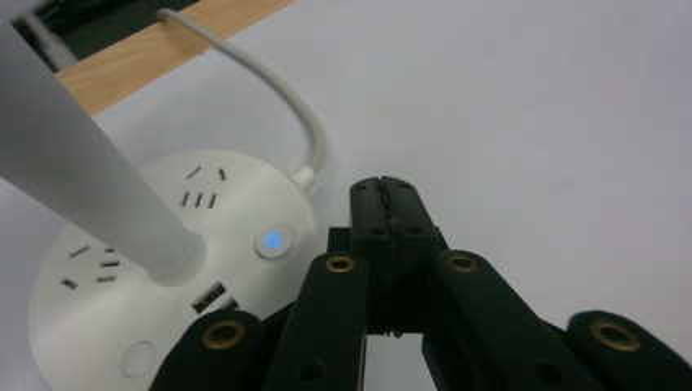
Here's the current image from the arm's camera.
Farther one, the lamp stem located at x=88, y=171 or the lit blue power button located at x=273, y=241?
A) the lit blue power button
B) the lamp stem
A
Tell me the distance between the lamp stem located at x=88, y=171 and the lit blue power button located at x=273, y=241.
A) 70 mm
B) 34 mm
A
What distance separates the spot at pixel x=408, y=318 from the camera?
A) 54 mm
B) 78 mm
C) 164 mm
D) 113 mm
B
In the actual world, the spot at pixel x=165, y=333 is how far from the spot at pixel x=157, y=54?
A) 134 mm
B) 229 mm
B
closer to camera: the spot at pixel x=426, y=271 or the spot at pixel x=165, y=333?
A) the spot at pixel x=165, y=333
B) the spot at pixel x=426, y=271
B
